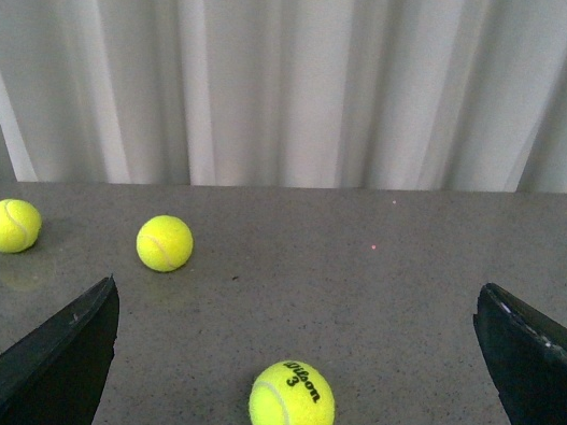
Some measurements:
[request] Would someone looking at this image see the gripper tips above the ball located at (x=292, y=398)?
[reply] yes
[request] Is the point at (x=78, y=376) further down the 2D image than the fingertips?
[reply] yes
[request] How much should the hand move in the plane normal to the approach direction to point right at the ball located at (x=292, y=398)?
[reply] right: 1.8 centimetres and down: 21.2 centimetres
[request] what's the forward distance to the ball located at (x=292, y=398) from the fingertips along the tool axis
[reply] approximately 11.8 centimetres
